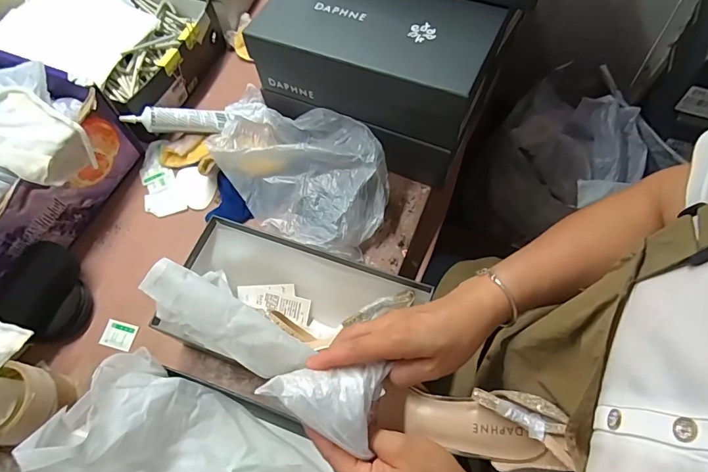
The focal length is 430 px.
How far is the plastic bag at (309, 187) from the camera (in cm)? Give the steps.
Endpoints: (208, 139), (387, 203)
Actual span ≈ 27.6 cm
Apparent span = sqrt((387 - 208)^2 + (203 - 139)^2) = 190 px
Distance = focal length * actual span / apparent span = 430 * 27.6 / 190 = 62.5 cm
